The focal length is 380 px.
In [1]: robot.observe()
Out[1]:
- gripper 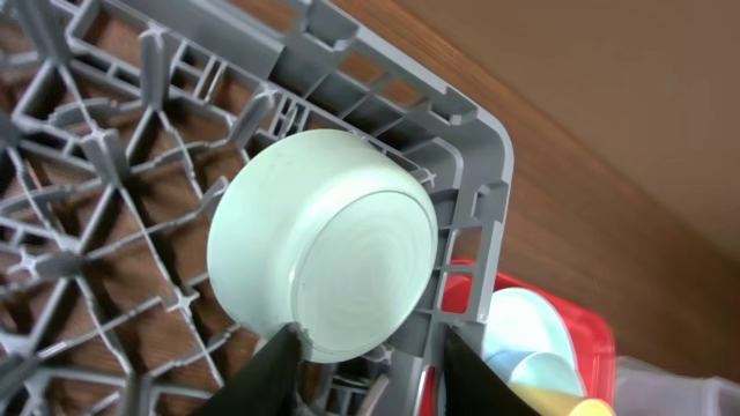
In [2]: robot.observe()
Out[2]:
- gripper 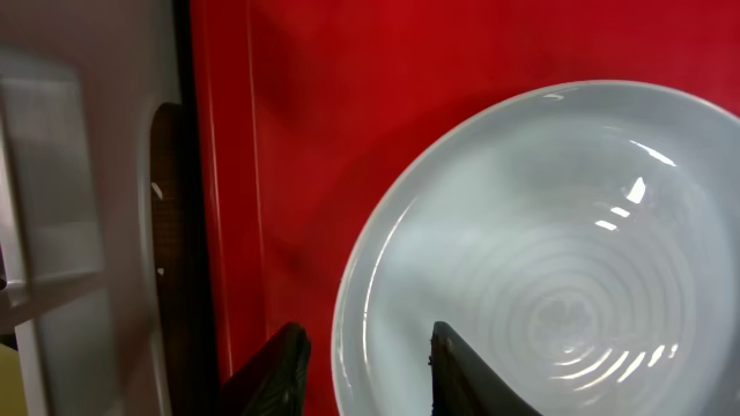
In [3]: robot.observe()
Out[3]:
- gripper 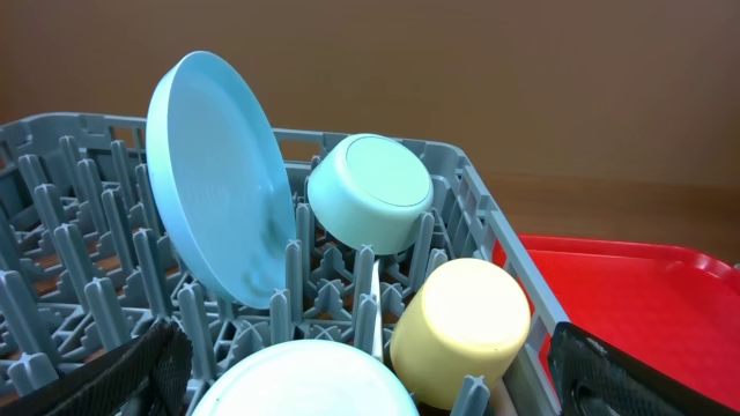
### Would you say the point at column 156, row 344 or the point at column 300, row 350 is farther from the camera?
When the point at column 156, row 344 and the point at column 300, row 350 are compared by camera distance, the farther is the point at column 300, row 350.

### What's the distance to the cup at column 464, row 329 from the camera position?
The distance from the camera to the cup at column 464, row 329 is 182 mm.

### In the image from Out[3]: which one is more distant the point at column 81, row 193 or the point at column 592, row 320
Between the point at column 81, row 193 and the point at column 592, row 320, the object deeper in the scene is the point at column 81, row 193.

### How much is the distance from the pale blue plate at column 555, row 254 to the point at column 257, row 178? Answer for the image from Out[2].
A straight line from the pale blue plate at column 555, row 254 to the point at column 257, row 178 would be 117 mm long.

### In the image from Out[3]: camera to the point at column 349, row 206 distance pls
From where the picture was taken, the point at column 349, row 206 is about 304 mm away.

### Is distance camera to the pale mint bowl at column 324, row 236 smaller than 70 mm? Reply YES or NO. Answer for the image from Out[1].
NO

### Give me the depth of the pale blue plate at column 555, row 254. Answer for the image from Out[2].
The pale blue plate at column 555, row 254 lies at roughly 143 mm from the camera.

